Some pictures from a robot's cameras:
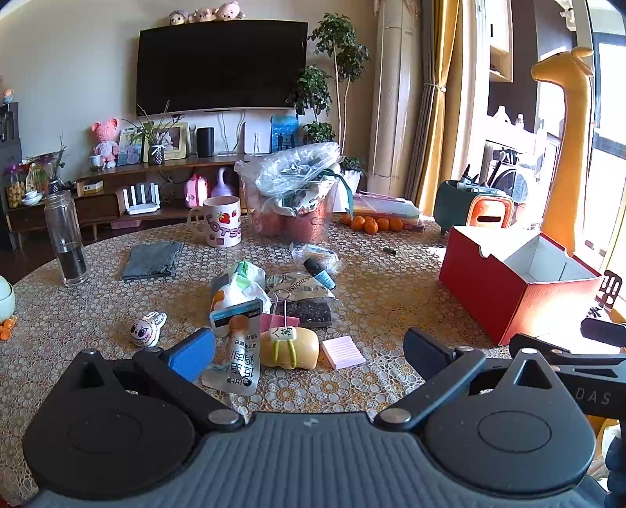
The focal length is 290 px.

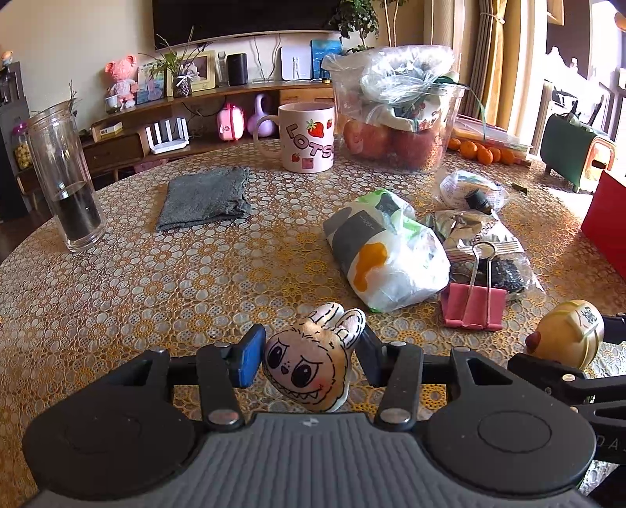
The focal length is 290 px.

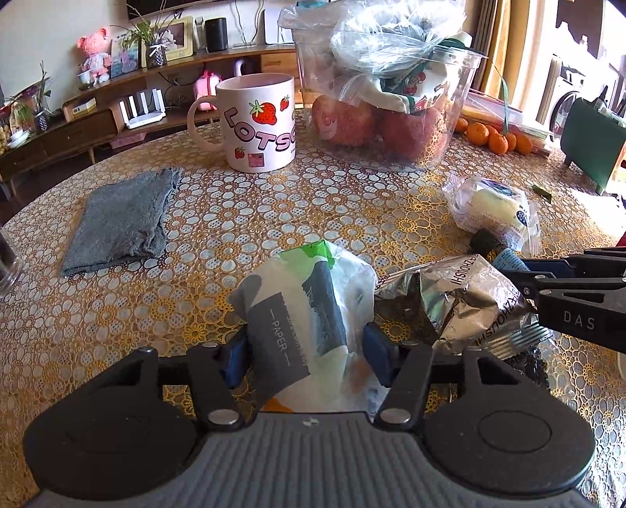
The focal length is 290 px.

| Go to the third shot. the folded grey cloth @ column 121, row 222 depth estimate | 0.23 meters. |
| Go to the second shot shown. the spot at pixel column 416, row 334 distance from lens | 0.20 meters. |
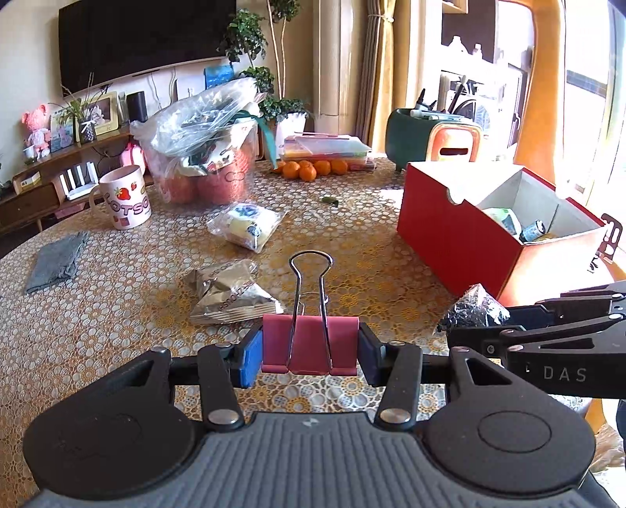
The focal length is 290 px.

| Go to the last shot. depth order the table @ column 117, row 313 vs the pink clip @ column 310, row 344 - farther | The table. |
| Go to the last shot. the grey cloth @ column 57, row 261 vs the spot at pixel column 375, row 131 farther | The spot at pixel column 375, row 131. |
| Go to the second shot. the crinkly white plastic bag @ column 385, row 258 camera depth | 0.20 meters. |
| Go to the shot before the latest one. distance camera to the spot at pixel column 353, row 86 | 0.25 meters. |
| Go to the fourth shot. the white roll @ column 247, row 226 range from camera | 0.37 meters. |
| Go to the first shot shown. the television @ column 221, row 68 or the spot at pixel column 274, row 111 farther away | The spot at pixel column 274, row 111. |
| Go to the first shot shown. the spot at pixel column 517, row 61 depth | 1.62 meters. |
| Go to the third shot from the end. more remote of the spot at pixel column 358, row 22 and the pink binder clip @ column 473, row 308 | The spot at pixel column 358, row 22. |
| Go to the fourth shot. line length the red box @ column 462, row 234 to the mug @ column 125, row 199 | 0.49 meters. |
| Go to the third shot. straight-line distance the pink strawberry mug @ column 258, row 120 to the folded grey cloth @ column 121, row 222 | 0.16 meters. |
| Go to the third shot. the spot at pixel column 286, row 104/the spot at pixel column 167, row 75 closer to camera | The spot at pixel column 286, row 104. |
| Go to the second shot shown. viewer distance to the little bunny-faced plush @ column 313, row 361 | 0.12 meters. |
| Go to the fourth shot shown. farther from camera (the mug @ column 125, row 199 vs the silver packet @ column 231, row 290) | The mug. |
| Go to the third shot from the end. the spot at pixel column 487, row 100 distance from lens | 1.26 meters. |
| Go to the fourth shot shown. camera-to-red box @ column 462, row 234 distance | 0.29 meters. |
